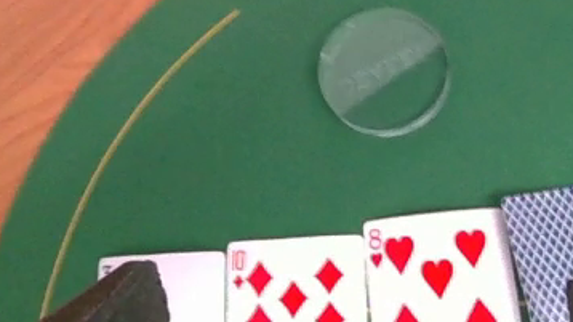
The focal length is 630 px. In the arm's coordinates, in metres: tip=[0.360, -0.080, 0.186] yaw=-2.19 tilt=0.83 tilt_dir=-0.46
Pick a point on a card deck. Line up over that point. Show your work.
Card deck: pixel (191, 276)
Going straight down, the gripper lands at: (435, 314)
Offset right in the picture ~ -0.106 m
Offset up in the picture ~ 0.015 m
Picture right, in the arm's axes = (cos(yaw), sin(yaw)) = (cos(-2.19), sin(-2.19)) = (-0.580, -0.814)
Picture up, in the arm's axes = (-sin(yaw), cos(yaw)) = (0.814, -0.580)
Move = offset right * picture right + offset up * picture up = -0.106 * (-0.580, -0.814) + 0.015 * (0.814, -0.580) = (0.074, 0.078) m
Goal = tip + move = (0.360, -0.080) + (0.074, 0.078) = (0.434, -0.002) m
Distance to move = sqrt(0.074**2 + 0.078**2) = 0.108 m
Lined up already (within 0.02 m)? 0.108 >= 0.02, so no
